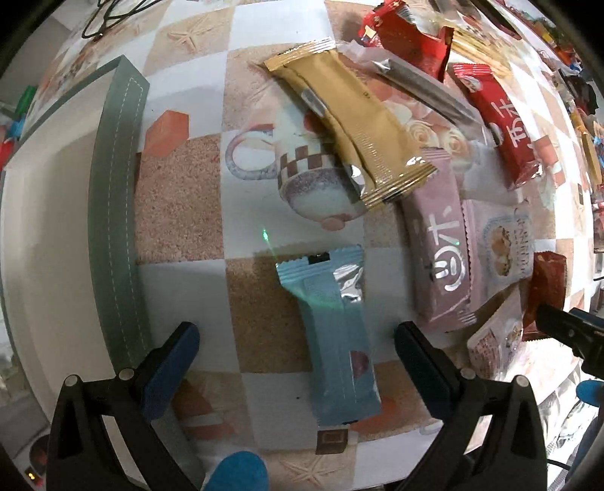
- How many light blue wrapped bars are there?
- There is one light blue wrapped bar.
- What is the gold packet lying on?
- The gold packet is lying on a checkered tablecloth.
- Next, the distance between the pink pack at (439, 249) and the light blue snack bar at (334, 335). (in inches) A rough figure will do.
- 2in
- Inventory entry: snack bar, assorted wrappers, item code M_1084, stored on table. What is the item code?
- The item code is M_1084.
- Can you tell how far the light blue snack bar at (334, 335) is from the camera? (in inches) A rough figure will do.
- 3in
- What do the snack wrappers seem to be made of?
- Thin plastic or foil film
